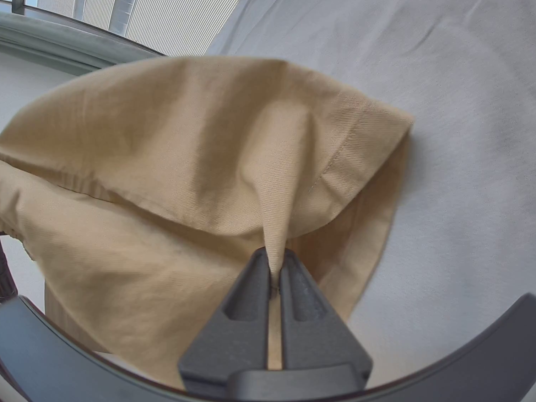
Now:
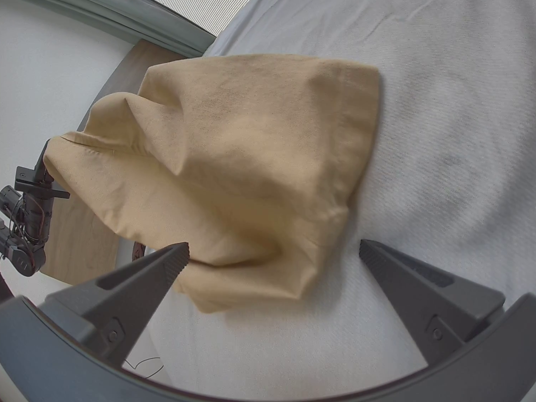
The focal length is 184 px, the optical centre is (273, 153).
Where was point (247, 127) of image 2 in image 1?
moved
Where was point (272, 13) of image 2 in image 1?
[259, 32]
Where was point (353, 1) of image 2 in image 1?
[375, 4]
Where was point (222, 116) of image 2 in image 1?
moved
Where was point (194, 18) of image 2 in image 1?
[168, 52]
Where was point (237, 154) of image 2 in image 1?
moved
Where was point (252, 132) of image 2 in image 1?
moved
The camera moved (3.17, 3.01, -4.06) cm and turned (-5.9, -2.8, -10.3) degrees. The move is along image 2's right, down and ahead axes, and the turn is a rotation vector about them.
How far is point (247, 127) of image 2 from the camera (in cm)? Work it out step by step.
Match in image 1: it moved, so can't triangulate
Depth by eye ≈ 8.9 cm
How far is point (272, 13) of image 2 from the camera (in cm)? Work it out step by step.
Match in image 1: (259, 32)
Lens distortion: too large to triangulate
Depth by eye ≈ 31.2 cm
